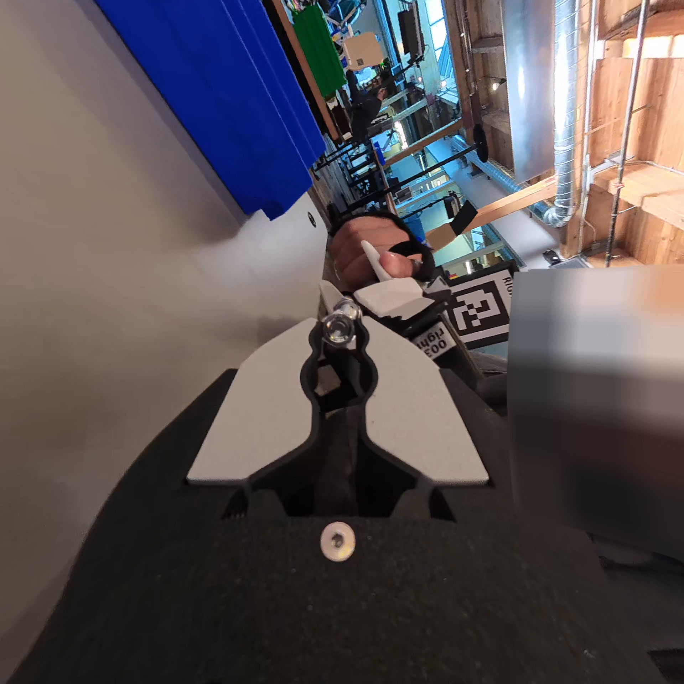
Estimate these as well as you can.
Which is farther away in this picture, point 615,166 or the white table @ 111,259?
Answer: Point 615,166.
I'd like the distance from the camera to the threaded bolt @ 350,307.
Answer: 14.5 centimetres.
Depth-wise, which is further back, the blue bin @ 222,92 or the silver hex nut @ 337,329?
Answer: The blue bin.
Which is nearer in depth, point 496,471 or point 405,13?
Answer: Point 496,471.
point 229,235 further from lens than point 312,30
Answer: No.
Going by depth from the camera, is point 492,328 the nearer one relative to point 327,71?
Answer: Yes.
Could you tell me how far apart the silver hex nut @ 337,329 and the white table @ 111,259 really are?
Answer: 17.2 centimetres.
